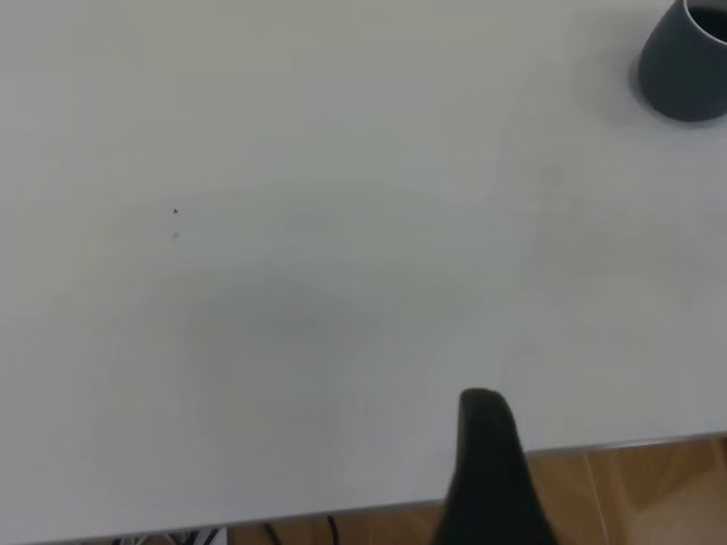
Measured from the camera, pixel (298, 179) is 21.9 in away.
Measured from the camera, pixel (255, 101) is 23.0 in away.
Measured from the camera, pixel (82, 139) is 22.2 in away.
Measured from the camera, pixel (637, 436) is 18.9 in away.
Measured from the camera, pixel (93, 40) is 23.8 in away.
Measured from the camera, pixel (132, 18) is 24.3 in away.
